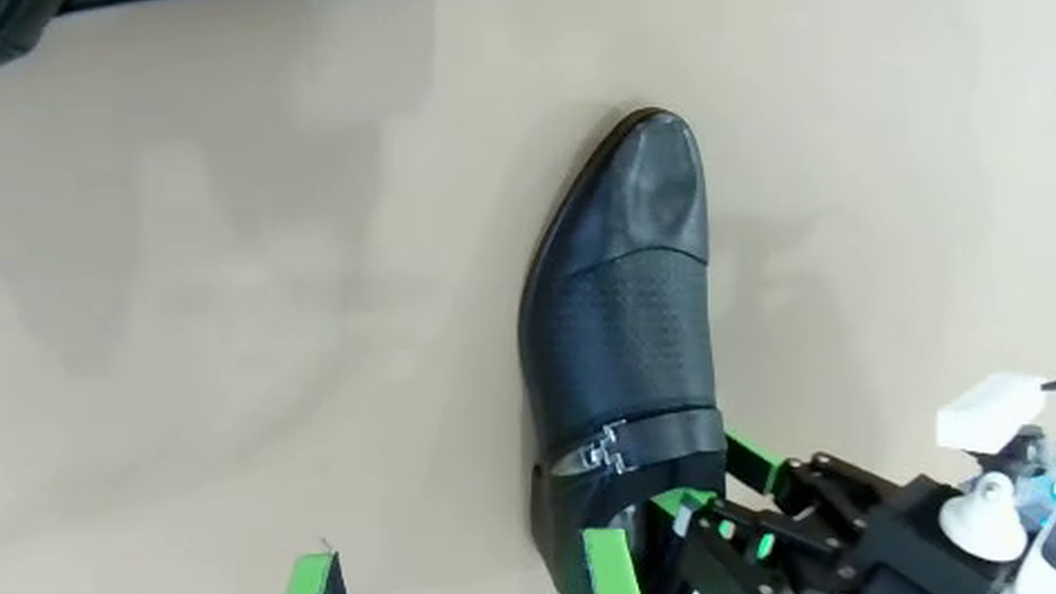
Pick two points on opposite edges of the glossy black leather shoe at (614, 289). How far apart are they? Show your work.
True size ≈ 20.2 cm
Edge pixels: (604, 142), (633, 552)
Size in pixels = √((633 - 604)² + (552 - 142)²) = 411 px
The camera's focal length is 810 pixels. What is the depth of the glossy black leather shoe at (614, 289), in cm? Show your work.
Distance = focal length × true size / size in pixels = 810 × 20.2 / 411 = 39.8 cm
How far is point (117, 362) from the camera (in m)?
0.361
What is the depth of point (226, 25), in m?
0.315
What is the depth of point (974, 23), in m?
0.434
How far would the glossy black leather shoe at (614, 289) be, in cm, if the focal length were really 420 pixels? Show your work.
Distance = focal length × true size / size in pixels = 420 × 20.2 / 411 = 20.6 cm
